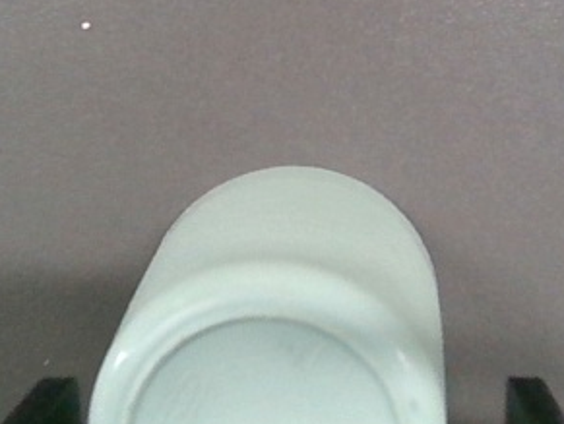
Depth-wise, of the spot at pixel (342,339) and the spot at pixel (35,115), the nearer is the spot at pixel (342,339).
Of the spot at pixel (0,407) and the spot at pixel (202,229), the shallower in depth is the spot at pixel (202,229).
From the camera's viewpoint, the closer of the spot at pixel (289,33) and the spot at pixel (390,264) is the spot at pixel (390,264).
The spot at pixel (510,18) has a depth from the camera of 190 millimeters.
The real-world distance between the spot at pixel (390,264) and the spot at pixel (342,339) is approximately 31 millimeters.
